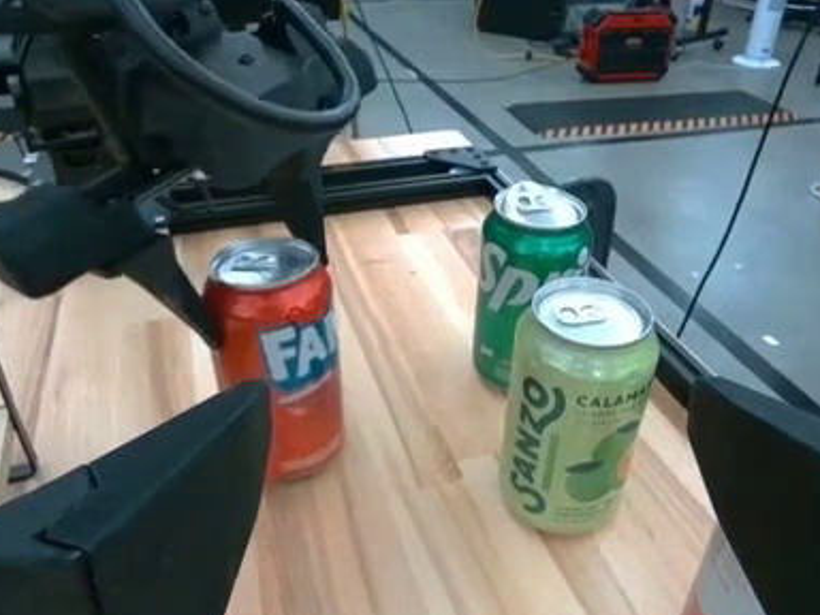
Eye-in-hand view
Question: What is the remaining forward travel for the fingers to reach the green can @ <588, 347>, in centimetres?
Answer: Around 17.1 centimetres to go.

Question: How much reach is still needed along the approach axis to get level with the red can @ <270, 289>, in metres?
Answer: Something like 0.201 metres.

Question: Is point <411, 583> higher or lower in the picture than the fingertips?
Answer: Point <411, 583> is lower in the picture.

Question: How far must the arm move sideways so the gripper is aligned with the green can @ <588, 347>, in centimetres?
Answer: Roughly 5.9 centimetres right for the green can @ <588, 347>.

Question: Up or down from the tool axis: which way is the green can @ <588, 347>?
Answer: To aim directly at the green can @ <588, 347>, the end effector must shift, in its own frame, down.

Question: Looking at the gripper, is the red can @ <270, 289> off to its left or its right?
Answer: It's left for the red can @ <270, 289>.

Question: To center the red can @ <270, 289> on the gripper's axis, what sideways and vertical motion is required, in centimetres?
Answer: Aligning the claw with the red can @ <270, 289> in the gripper frame takes 8.2 centimetres left and 5.9 centimetres down.

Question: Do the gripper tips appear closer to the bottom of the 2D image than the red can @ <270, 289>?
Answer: Yes.

